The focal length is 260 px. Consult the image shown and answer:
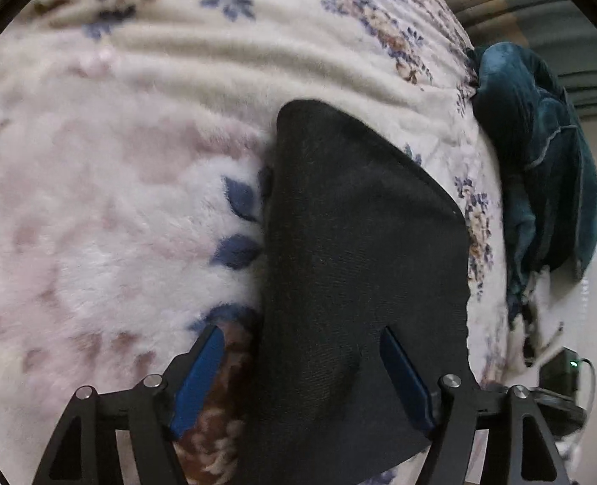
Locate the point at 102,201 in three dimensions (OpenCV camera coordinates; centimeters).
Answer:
(-8.4, -1.9, 8.8)

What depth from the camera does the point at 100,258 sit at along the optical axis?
86mm

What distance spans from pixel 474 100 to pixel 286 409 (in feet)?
2.12

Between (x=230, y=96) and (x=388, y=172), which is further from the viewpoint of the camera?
(x=388, y=172)

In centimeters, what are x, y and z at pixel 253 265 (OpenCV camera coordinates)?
(-2.3, 1.2, 13.2)

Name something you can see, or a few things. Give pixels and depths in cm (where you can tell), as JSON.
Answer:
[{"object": "teal cloth", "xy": [540, 174]}, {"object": "black garment", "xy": [362, 292]}, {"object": "floral blanket", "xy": [108, 224], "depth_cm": 9.0}]

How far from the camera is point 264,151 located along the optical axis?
144 mm

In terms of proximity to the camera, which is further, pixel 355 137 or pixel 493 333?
pixel 493 333

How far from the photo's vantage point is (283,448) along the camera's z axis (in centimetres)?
10.3

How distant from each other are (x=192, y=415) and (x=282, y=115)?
0.15 m

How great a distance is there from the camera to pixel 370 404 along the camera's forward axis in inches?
5.25

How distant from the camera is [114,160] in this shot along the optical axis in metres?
0.09

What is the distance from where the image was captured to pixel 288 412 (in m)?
0.11

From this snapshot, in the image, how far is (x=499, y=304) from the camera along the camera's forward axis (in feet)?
1.45

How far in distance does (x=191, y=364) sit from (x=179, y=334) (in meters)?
0.03

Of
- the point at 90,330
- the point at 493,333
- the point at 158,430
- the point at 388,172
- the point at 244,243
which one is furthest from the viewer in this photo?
the point at 493,333

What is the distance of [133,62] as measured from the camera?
0.09 meters

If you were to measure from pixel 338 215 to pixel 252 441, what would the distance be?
5.06 inches
